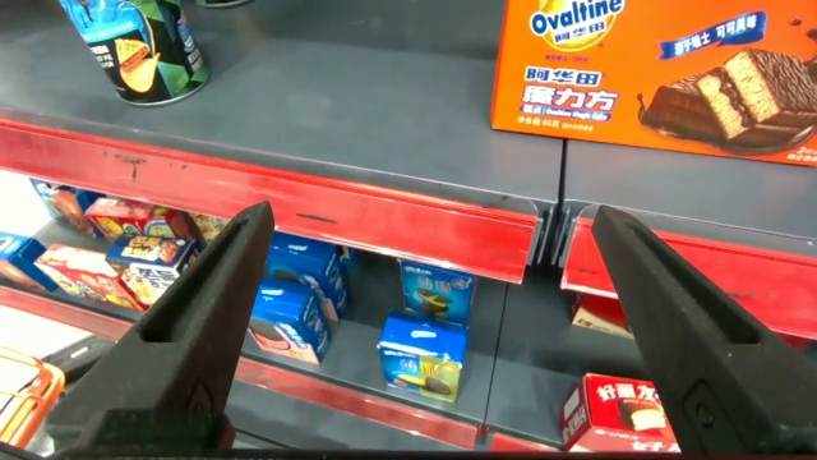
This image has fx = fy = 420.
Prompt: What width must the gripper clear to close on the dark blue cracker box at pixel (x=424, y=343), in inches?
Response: 3.9 in.

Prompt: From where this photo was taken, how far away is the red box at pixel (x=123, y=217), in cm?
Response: 64.5 cm.

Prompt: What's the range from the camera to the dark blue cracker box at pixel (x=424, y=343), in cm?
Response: 48.4 cm.

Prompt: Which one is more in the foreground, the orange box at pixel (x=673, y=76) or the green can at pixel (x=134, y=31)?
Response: The orange box.

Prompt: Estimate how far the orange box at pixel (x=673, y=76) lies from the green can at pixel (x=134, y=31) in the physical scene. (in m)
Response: 0.315 m.

